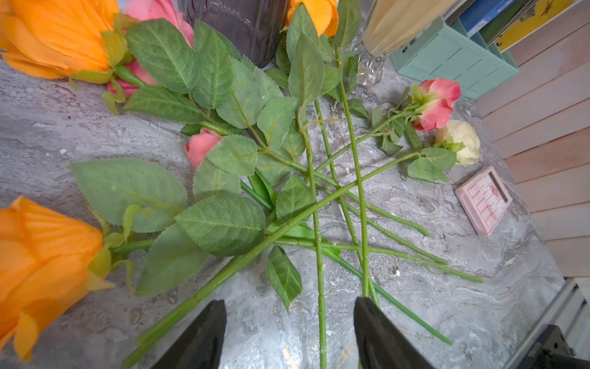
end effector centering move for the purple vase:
left by 1.4 inches / up by 5.1 inches
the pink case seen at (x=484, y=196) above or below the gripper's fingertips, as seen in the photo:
above
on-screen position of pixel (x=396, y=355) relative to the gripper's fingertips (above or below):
below
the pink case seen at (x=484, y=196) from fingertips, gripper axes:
right by 13.2 inches / down by 3.3 inches / forward by 9.7 inches
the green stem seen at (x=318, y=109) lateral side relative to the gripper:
right
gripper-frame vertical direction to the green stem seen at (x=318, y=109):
up
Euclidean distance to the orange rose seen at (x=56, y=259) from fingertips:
4.1 inches
